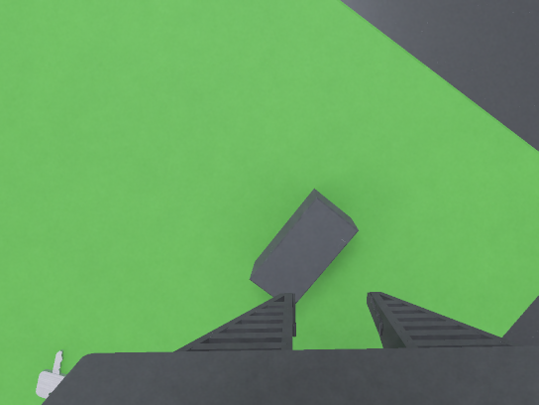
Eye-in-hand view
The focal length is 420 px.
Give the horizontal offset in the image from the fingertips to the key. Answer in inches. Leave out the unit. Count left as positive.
8.6
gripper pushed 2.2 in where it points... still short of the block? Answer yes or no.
yes
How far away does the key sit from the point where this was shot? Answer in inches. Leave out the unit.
14.0
